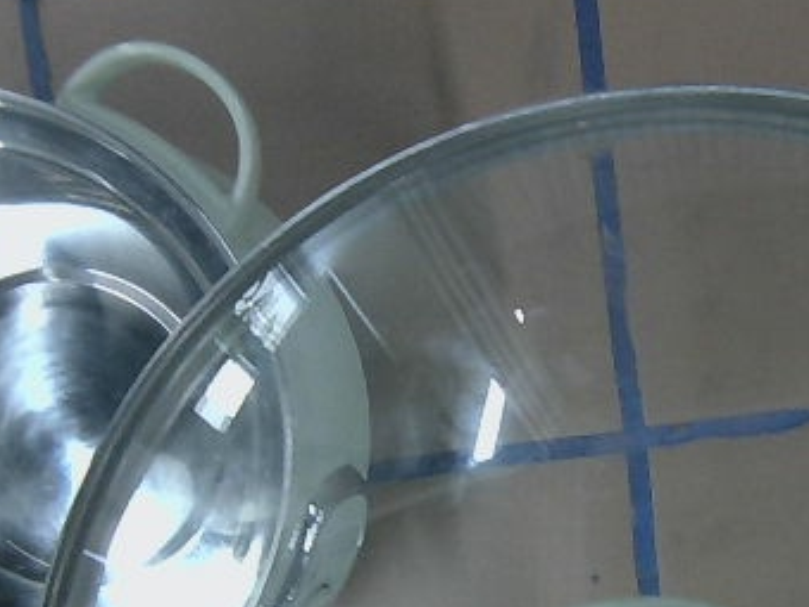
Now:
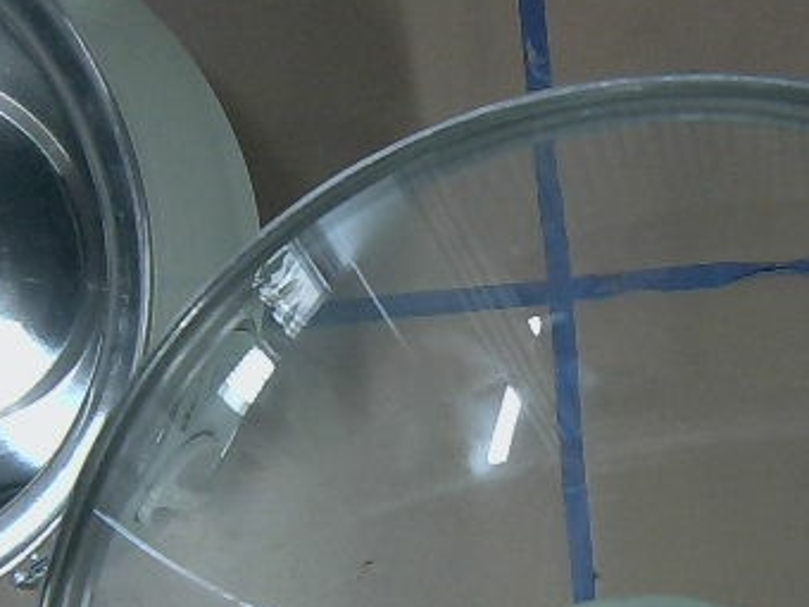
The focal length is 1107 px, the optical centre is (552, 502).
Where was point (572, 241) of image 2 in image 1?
[647, 399]
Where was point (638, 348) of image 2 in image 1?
[711, 494]
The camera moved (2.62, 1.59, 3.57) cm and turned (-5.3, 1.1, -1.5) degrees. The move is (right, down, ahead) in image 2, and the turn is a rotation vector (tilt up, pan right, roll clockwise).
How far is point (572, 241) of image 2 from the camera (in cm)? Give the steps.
Same point in image 1: (647, 399)
Lens distortion: small
Corrected for the turn = (647, 399) rotated by (5.3, -1.1, 1.5) degrees = (631, 297)
Shift in x = 631 − 572 = 59 px
Pixels from centre = 631 − 552 = 79 px
Depth = (focal length × move right − pixels from centre × move ahead) / shift = (1107 × 2.62 − 79 × 3.57) / 59 = (2900.34 − 282.03) / 59 = 2618.31 / 59 = 44.4 cm
